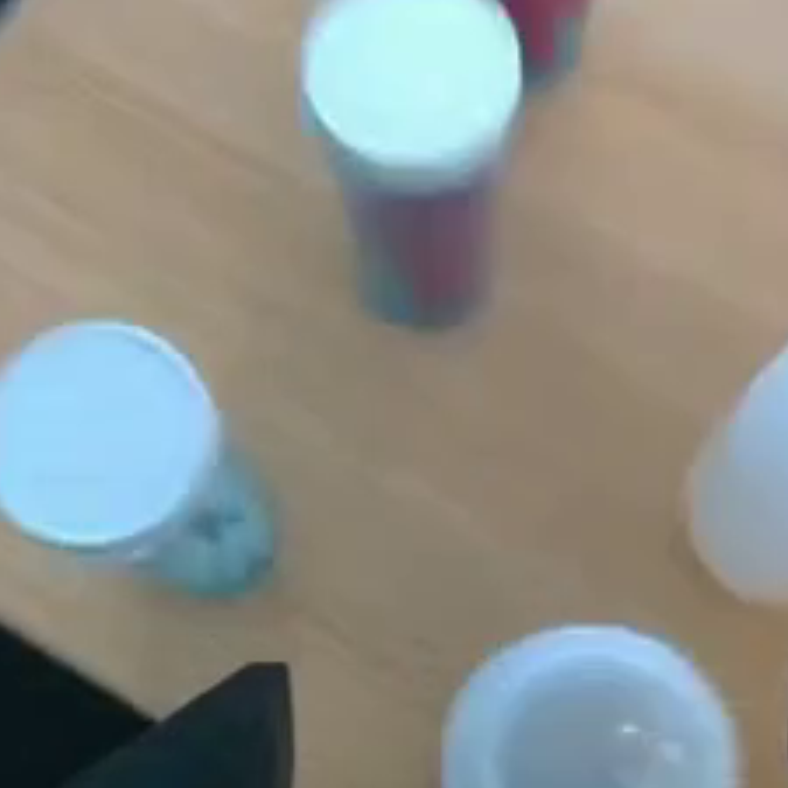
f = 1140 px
Query: Is the width of the white cap at (x=99, y=418) under 4 cm?
Result: Yes
Query: Tell me which way the white cap at (x=99, y=418) should move sideways to be centred in the frame.
Result: Right
